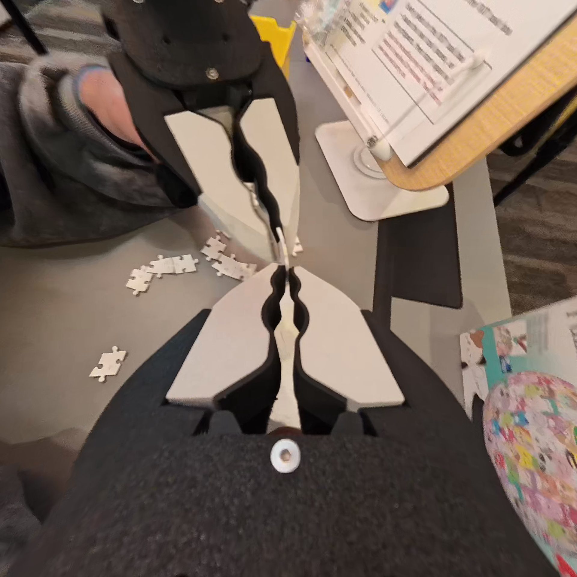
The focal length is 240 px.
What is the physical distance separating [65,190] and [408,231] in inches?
18.05

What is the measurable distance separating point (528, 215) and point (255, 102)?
168.9 centimetres

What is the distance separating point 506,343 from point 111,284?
459mm

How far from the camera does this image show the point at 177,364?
72mm

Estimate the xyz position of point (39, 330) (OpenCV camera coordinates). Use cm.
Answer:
(-30.3, 5.1, 29.5)

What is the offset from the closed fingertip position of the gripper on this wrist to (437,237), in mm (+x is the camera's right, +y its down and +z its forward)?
(225, -67, 221)

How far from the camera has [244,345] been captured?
0.258 feet

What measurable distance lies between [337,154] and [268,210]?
13.38 inches

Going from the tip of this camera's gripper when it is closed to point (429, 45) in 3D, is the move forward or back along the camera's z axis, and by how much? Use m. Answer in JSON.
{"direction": "forward", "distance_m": 0.074}

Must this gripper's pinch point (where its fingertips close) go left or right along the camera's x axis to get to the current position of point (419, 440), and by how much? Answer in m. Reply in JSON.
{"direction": "right", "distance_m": 0.031}

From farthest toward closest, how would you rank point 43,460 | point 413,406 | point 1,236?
point 1,236 > point 43,460 > point 413,406

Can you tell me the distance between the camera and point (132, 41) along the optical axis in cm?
11.4

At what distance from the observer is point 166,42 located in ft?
0.398

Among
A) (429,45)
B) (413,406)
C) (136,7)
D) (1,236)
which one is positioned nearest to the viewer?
(413,406)

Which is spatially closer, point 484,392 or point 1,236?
point 484,392

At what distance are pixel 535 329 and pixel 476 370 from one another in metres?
0.079

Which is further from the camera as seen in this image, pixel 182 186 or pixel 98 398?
pixel 98 398

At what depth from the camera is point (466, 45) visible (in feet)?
0.644

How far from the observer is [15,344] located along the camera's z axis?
0.287m

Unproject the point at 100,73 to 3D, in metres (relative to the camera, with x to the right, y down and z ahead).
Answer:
(-0.149, -0.170, 0.191)

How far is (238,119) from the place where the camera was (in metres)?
0.136

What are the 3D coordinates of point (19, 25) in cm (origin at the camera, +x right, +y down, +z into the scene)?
(-118.0, -115.2, 106.2)

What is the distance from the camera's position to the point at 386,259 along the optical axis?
0.347 meters

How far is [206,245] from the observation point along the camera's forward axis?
1.142 feet

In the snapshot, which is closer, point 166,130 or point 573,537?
point 166,130

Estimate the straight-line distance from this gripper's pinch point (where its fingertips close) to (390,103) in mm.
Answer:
229
